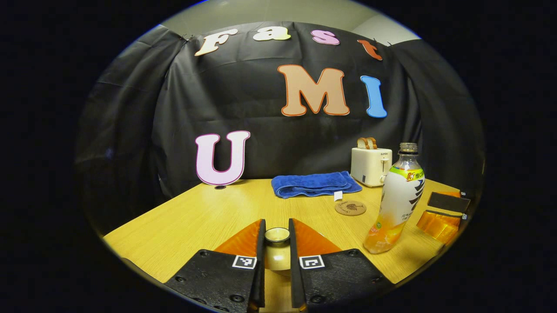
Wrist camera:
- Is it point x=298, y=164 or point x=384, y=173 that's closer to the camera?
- Point x=384, y=173.
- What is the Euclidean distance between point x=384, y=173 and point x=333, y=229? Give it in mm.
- 353 millimeters.
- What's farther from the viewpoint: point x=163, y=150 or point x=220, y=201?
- Point x=163, y=150.
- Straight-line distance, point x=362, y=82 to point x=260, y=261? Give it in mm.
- 943 millimeters.
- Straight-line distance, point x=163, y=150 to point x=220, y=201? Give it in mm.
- 499 millimeters.
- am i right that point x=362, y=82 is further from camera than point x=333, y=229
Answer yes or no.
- Yes.
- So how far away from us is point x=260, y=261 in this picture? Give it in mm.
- 67 millimeters.
